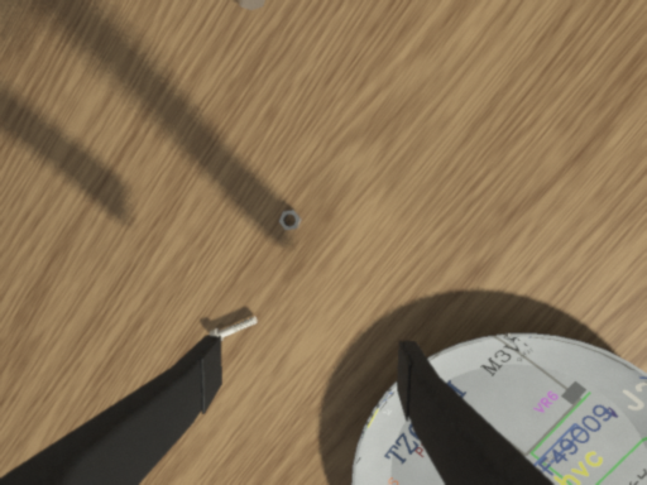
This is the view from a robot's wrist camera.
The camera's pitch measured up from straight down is 10°.
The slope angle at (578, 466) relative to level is 0°.
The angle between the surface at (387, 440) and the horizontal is 25°.
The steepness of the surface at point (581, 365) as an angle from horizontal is 27°.
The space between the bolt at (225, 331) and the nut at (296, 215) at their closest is 5.0 cm.
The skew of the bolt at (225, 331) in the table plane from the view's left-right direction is 25°.
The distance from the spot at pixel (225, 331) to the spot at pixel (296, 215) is 7.4 cm.
